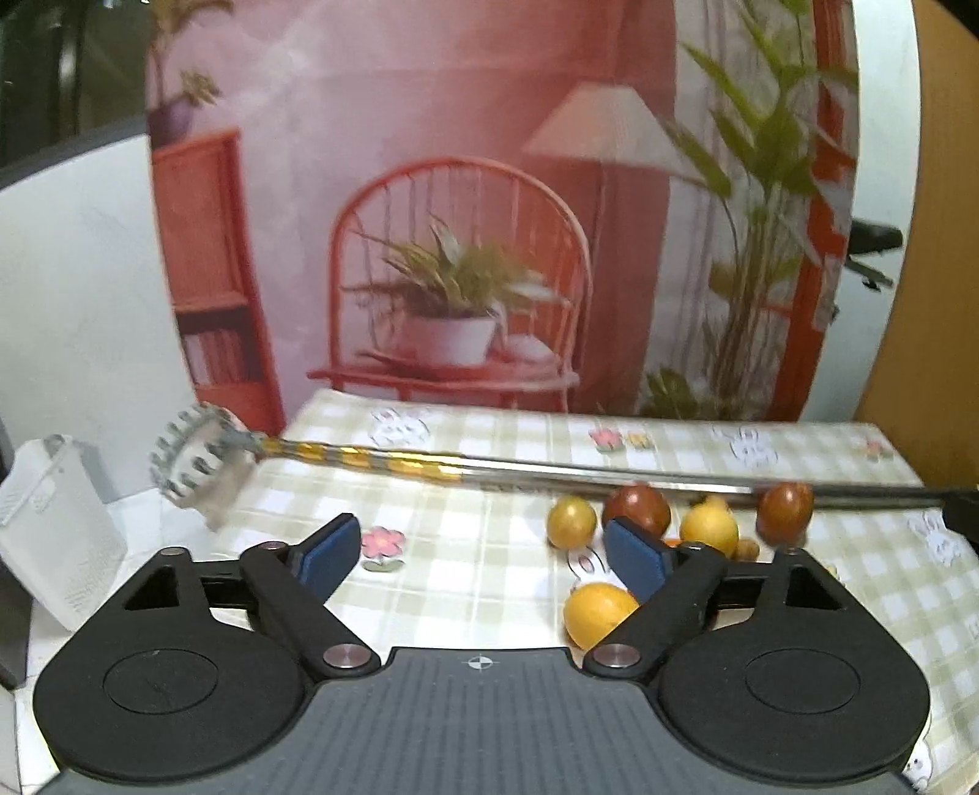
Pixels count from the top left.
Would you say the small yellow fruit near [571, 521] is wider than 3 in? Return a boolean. False
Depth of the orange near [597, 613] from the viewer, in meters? 0.28 m
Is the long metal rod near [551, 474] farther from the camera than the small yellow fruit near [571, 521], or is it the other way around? The long metal rod
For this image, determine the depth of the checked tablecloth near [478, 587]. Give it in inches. 14 in
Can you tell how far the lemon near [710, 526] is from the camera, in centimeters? 35 cm
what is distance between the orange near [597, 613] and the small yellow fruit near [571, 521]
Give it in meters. 0.10 m
